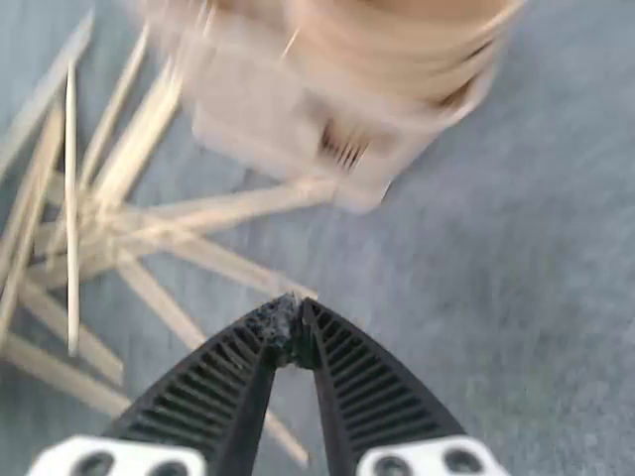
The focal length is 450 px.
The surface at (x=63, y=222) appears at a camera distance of 12.0 inches.
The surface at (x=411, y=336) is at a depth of 11.9 inches.
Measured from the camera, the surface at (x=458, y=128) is 12.9 inches away.
